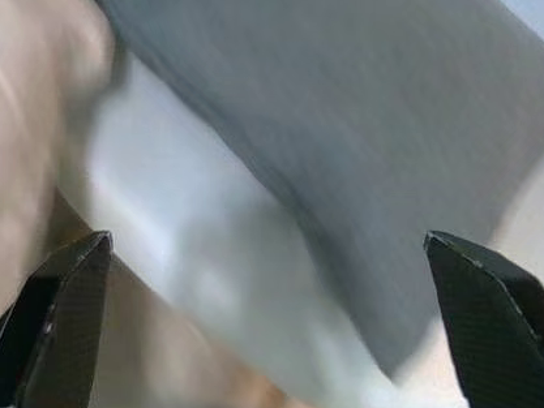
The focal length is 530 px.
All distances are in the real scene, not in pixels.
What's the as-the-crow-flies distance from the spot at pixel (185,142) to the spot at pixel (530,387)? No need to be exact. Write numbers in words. twenty-four centimetres
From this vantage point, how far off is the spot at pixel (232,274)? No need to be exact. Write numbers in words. twenty-nine centimetres
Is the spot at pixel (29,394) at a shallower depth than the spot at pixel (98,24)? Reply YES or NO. YES
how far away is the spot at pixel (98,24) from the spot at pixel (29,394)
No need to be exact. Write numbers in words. twenty-five centimetres
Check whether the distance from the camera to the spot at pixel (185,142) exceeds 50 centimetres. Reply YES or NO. NO
